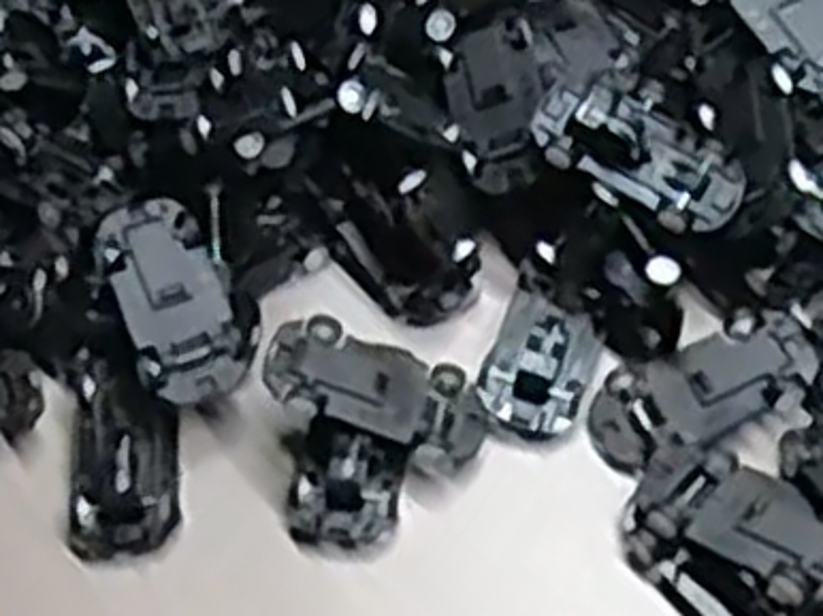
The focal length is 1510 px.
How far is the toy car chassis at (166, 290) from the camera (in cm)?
44.5
